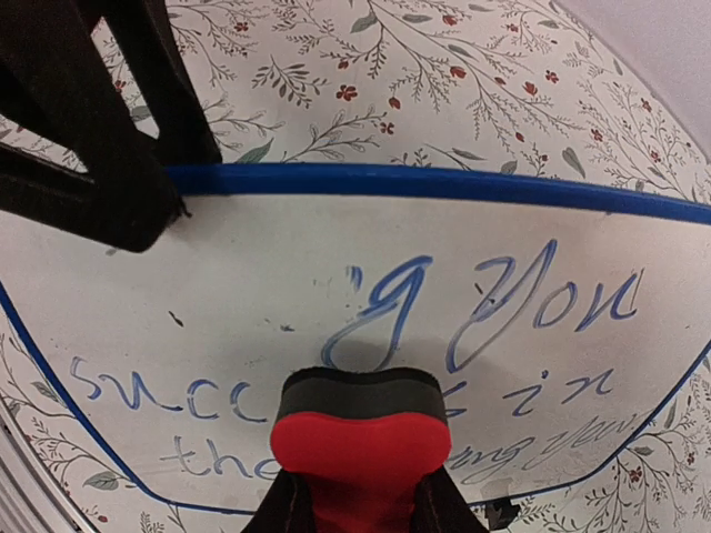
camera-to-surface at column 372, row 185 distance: 7.7 centimeters
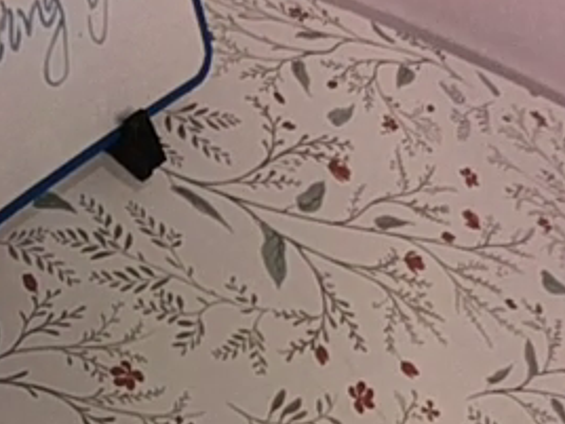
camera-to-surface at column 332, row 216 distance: 43.1 centimeters
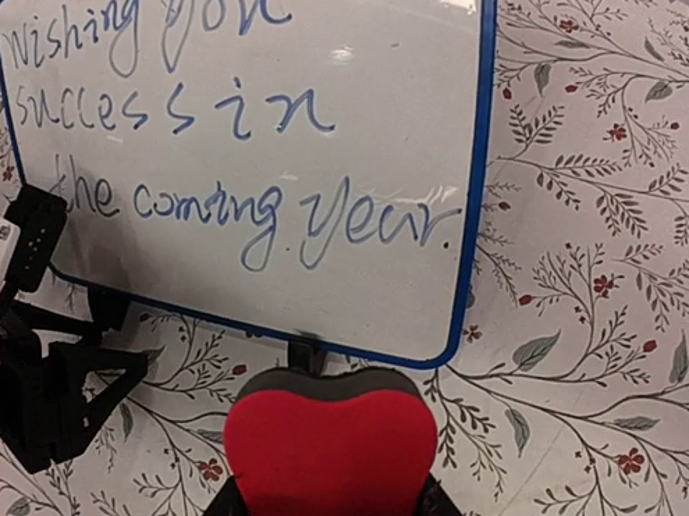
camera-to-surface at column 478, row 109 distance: 17.2 centimeters
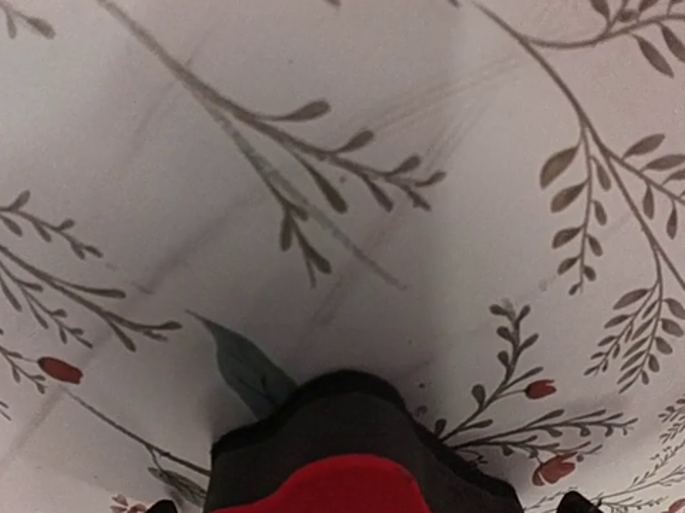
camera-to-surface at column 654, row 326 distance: 7.8 centimeters
